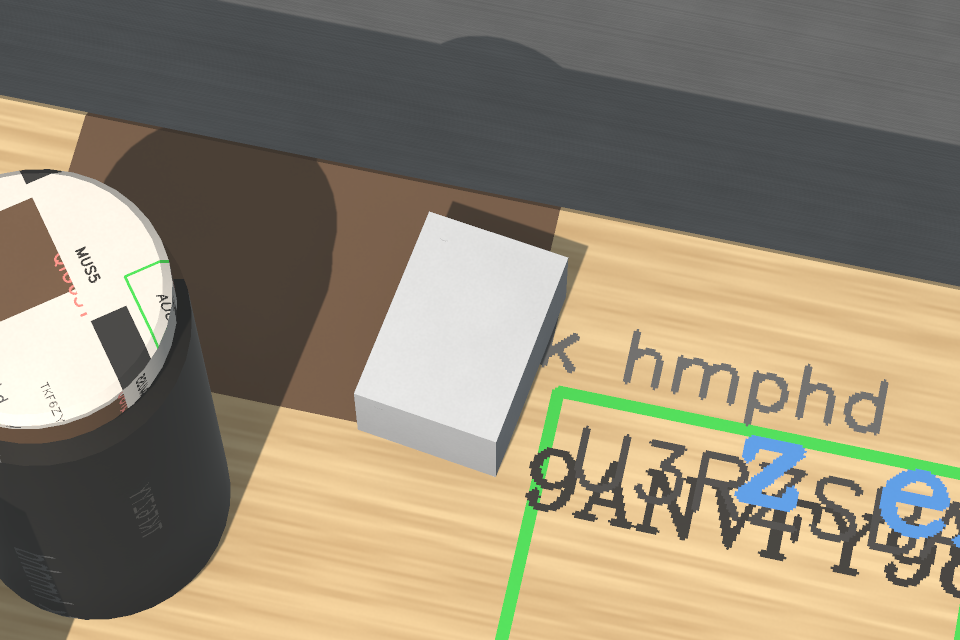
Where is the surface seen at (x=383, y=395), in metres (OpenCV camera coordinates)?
(-0.026, 0.020, 0.801)

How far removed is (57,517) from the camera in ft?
2.375

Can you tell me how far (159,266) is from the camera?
2.260ft

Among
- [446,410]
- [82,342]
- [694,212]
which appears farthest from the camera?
[694,212]

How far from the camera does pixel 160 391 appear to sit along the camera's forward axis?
697 millimetres

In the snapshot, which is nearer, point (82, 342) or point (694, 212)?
point (82, 342)

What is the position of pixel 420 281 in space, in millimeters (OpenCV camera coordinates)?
(-16, -10, 814)

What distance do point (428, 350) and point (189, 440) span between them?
0.313ft

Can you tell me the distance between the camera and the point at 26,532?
73.7 cm

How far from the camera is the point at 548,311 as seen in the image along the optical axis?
81.3 centimetres

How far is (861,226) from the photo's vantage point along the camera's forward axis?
1392 mm

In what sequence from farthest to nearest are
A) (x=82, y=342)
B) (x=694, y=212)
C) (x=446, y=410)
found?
(x=694, y=212)
(x=446, y=410)
(x=82, y=342)

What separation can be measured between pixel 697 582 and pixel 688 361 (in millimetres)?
64

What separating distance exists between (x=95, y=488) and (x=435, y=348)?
12.8 centimetres

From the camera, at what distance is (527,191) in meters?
1.437

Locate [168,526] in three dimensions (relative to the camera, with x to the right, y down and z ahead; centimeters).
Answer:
(-7.8, 5.2, 75.8)

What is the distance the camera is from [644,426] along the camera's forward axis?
0.826 meters

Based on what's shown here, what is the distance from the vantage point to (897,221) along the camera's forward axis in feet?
4.525

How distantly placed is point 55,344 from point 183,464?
0.068 metres

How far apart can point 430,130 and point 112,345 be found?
2.387 ft

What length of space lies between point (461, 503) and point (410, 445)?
0.070ft
